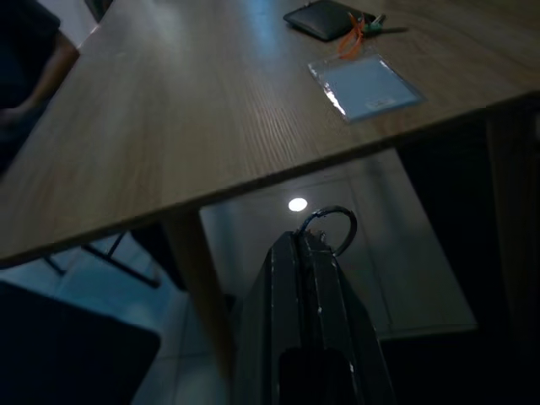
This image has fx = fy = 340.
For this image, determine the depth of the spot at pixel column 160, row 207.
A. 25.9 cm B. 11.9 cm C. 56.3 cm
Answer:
A
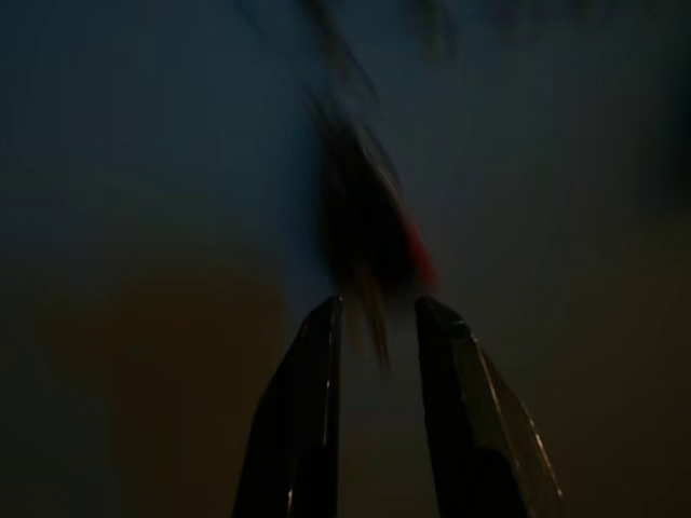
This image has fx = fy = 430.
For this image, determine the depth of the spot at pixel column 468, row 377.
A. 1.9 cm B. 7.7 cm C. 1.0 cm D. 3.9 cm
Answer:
B
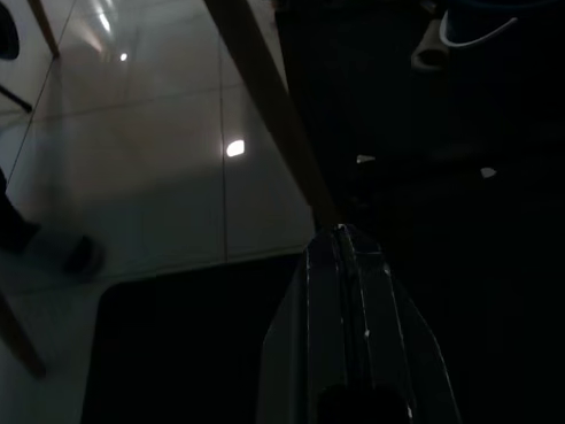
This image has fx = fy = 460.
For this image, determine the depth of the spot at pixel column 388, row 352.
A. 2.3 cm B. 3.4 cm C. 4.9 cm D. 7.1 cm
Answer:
D
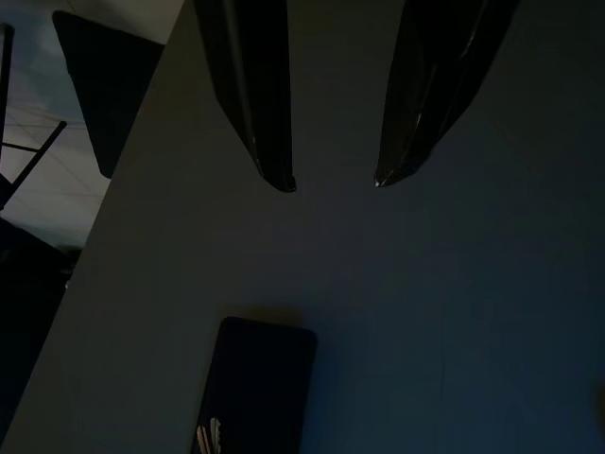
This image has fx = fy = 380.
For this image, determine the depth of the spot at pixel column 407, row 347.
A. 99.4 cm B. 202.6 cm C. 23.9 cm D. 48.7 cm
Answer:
C
